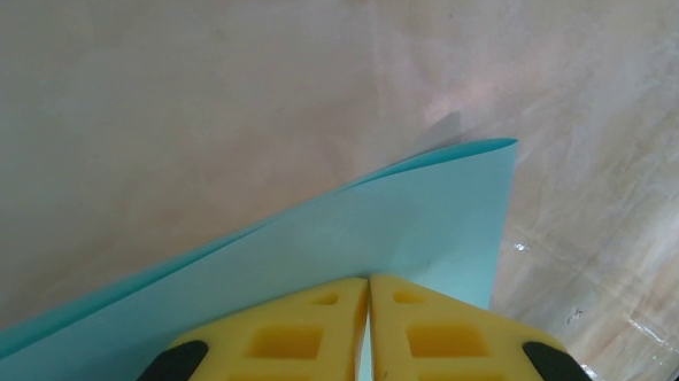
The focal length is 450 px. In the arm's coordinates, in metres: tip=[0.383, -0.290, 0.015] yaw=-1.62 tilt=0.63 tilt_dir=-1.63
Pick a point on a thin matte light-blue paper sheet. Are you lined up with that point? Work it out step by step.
Thin matte light-blue paper sheet: pixel (422, 218)
Going straight down, the gripper lands at: (364, 295)
Offset right in the picture ≈ 0.012 m
Offset up in the picture ≈ 0.016 m
Picture right, in the arm's axes = (cos(yaw), sin(yaw)) = (cos(-1.62), sin(-1.62)) = (-0.049, -0.999)
Picture up, in the arm's axes = (-sin(yaw), cos(yaw)) = (0.999, -0.049)
Move = offset right * picture right + offset up * picture up = 0.012 * (-0.049, -0.999) + 0.016 * (0.999, -0.049) = (0.015, -0.013) m
Goal = tip + move = (0.383, -0.290) + (0.015, -0.013) = (0.398, -0.303) m
Length of the move = sqrt(0.015^2 + (-0.013)^2) = 0.01985 m
Lined up (within 0.02 m)? 0.01985 < 0.02, so yes
